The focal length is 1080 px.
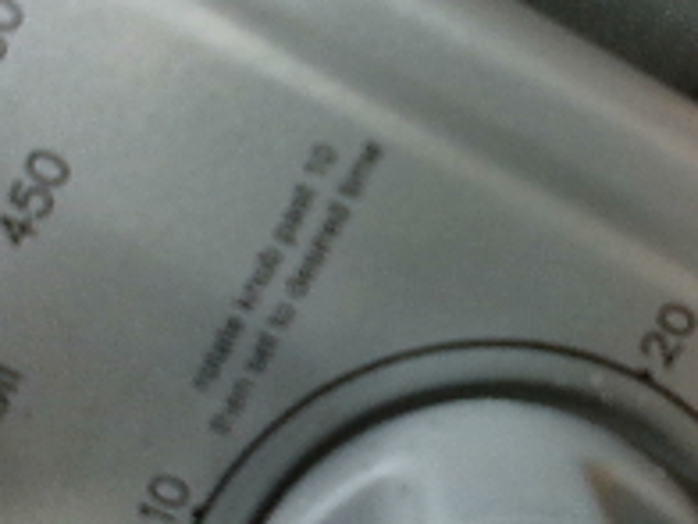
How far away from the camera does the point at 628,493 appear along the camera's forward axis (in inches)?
2.76

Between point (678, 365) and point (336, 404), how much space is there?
0.91 inches

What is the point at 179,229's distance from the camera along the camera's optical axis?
0.069 metres

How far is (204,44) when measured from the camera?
0.220 feet

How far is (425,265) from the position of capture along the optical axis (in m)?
0.070

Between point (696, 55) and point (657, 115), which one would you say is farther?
point (696, 55)

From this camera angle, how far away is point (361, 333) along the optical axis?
0.234 ft

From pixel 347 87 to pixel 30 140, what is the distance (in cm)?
2.0

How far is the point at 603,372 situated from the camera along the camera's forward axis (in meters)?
0.073

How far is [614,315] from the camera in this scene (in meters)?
0.072

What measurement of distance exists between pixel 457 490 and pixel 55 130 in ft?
0.108

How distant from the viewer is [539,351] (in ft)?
0.237

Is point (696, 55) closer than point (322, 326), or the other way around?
point (322, 326)

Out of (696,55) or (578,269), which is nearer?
(578,269)

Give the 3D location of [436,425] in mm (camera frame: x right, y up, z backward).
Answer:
(6, -11, -71)

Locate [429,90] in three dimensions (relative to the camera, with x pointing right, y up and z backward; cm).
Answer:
(0.5, 1.1, -6.8)

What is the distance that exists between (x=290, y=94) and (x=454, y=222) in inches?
0.52

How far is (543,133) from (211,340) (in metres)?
0.025

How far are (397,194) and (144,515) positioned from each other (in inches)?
1.05

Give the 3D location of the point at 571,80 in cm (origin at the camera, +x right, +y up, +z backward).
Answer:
(1.4, 1.2, -6.9)

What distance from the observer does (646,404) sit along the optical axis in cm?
7.3
